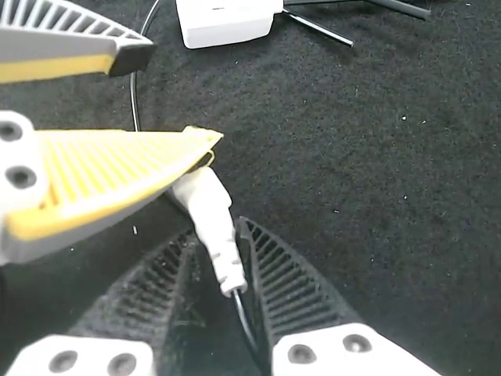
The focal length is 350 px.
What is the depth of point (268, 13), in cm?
18.7
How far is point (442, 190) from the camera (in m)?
0.184
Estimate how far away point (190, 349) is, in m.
0.163
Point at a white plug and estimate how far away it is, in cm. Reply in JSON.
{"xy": [211, 23], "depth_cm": 18.1}
